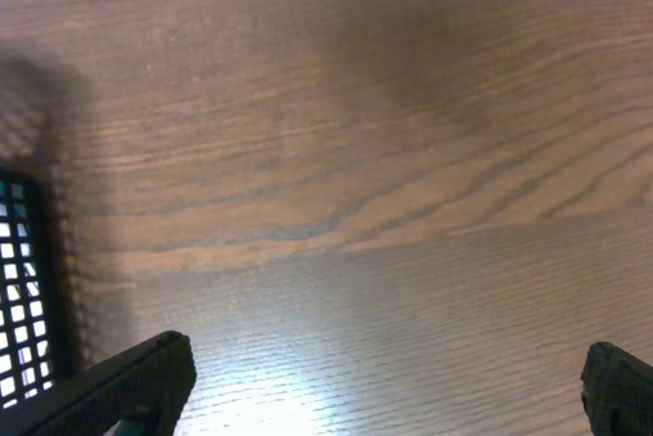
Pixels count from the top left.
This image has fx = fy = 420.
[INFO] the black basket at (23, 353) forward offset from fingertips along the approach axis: 112 mm
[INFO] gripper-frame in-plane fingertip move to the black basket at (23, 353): 209 mm to the left, 100 mm down
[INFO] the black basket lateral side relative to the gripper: left
